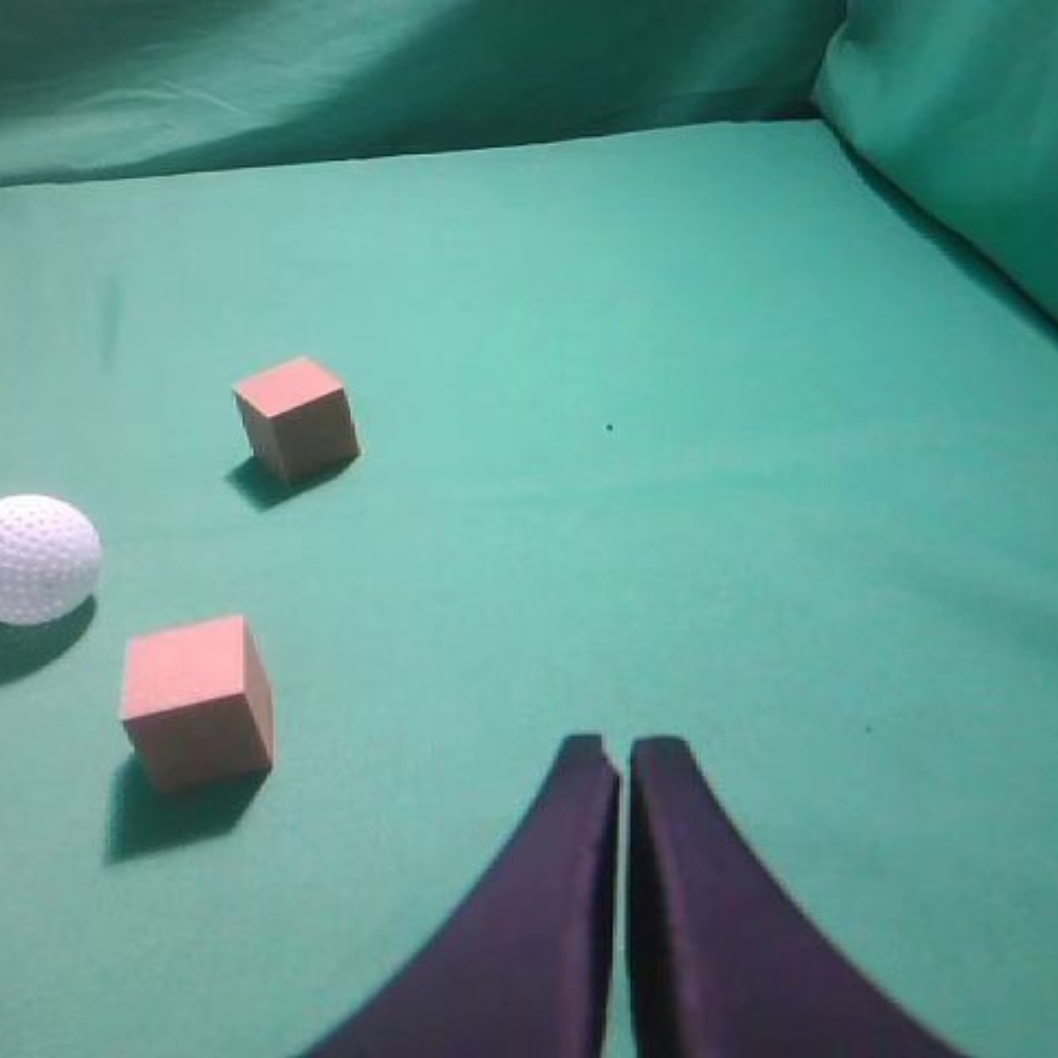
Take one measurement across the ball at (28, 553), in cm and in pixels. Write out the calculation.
Actual size ≈ 4.0 cm
Edges: (17, 494), (42, 622)
Size in the image = √((42 - 17)² + (622 - 494)²) = 130 px
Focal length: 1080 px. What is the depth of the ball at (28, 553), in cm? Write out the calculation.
Distance from the camera = focal length · actual size / size in the image = 1080 · 4.0 / 130 = 33.2 cm
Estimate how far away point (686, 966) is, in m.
0.072
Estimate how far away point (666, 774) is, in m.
0.103
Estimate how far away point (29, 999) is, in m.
0.244
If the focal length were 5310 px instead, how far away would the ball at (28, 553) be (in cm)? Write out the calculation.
Distance from the camera = focal length · actual size / size in the image = 5310 · 4.0 / 130 = 163.4 cm
